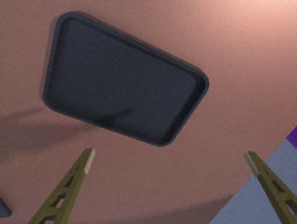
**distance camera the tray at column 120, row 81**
21.7 cm

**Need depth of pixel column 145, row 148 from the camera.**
27.7 cm

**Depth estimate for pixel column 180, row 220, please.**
38.6 cm

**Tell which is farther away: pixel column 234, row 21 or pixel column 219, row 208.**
pixel column 219, row 208

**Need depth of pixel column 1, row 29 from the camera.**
18.8 cm

